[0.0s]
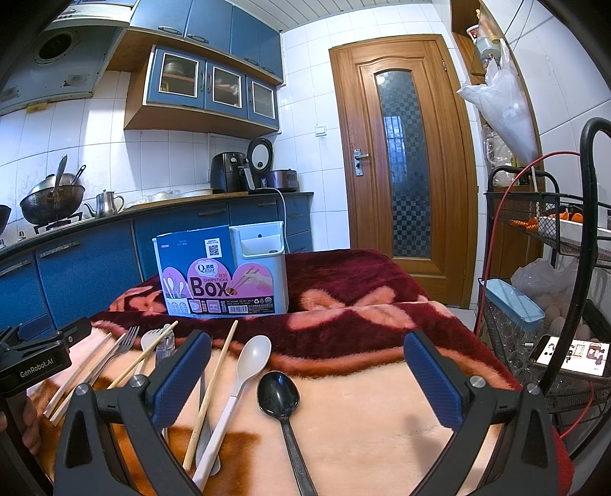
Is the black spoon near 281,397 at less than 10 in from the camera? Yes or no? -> Yes.
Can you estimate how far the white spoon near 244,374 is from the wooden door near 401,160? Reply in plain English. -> Just about 58.2 in.
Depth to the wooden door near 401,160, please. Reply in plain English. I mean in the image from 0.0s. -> Roughly 50.2 in.
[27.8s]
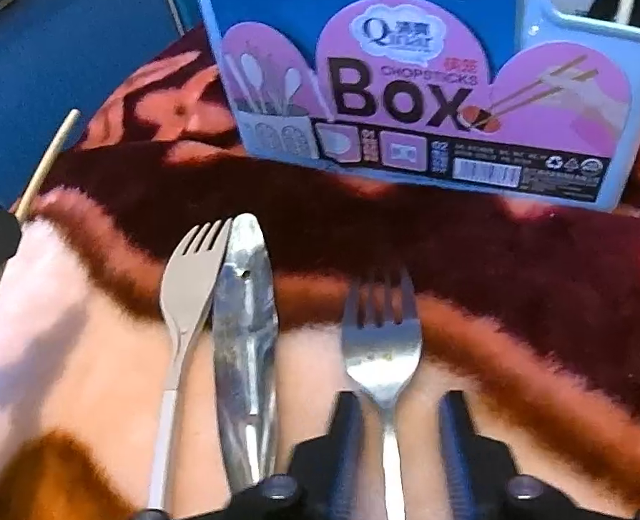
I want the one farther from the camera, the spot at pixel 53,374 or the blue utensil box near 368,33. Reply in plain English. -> The spot at pixel 53,374 sits farther back.
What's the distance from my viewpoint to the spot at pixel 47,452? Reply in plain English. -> It's about 5.5 in away.
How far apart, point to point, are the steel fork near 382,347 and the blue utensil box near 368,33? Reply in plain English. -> About 4.1 in.
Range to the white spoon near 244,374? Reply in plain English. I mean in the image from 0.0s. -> Approximately 6.8 in.
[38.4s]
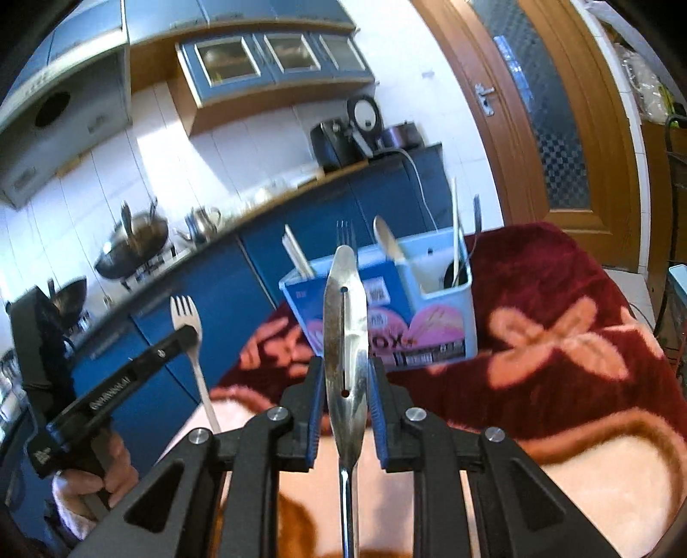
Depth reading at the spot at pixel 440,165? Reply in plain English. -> Depth: 51.8 in.
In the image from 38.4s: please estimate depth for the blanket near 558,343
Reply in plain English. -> That's 7.3 in.
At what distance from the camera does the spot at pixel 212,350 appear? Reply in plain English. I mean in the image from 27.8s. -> I'd estimate 5.9 in.
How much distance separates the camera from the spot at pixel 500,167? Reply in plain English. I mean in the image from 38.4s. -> Its depth is about 42.7 in.
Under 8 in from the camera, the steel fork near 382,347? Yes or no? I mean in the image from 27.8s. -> Yes.
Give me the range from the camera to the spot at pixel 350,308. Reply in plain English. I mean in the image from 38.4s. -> Close to 5.1 in.
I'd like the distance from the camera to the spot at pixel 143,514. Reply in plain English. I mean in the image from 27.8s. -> Somewhere near 2.8 in.
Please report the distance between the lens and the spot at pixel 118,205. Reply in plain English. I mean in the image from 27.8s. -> Estimated at 8.6 in.
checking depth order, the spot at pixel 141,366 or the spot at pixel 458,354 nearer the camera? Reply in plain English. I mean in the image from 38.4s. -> The spot at pixel 141,366 is closer.
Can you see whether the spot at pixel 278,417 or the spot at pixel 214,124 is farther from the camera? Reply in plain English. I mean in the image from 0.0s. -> That's the spot at pixel 214,124.
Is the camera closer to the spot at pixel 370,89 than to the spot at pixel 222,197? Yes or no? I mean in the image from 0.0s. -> No.
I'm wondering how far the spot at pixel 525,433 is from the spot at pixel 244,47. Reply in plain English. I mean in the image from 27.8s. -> About 6.9 in.
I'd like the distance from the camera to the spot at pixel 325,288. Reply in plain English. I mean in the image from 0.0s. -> 14.2 in.
